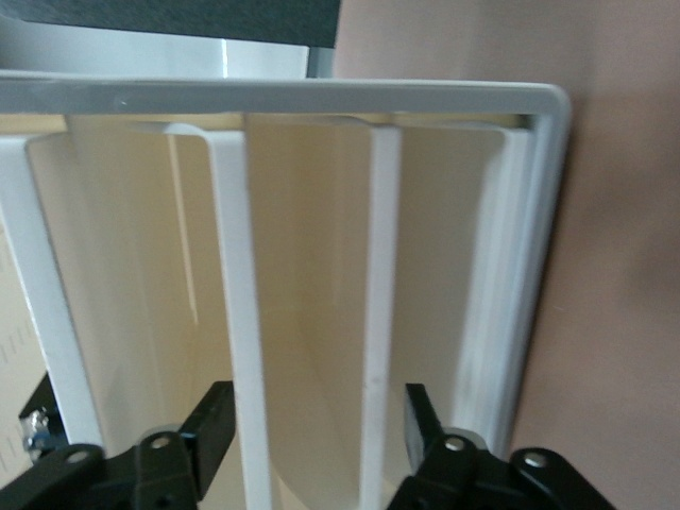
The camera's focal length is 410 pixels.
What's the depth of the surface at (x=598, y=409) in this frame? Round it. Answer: about 19cm
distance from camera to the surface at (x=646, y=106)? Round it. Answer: about 16cm
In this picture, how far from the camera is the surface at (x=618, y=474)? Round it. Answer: about 18cm
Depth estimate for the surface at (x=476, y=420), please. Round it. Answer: about 25cm
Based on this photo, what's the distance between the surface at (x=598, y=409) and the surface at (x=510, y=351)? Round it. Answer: about 5cm
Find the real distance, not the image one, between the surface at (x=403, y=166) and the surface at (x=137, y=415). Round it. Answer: about 21cm
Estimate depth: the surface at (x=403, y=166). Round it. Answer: about 26cm
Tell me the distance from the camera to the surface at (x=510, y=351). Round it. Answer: about 23cm
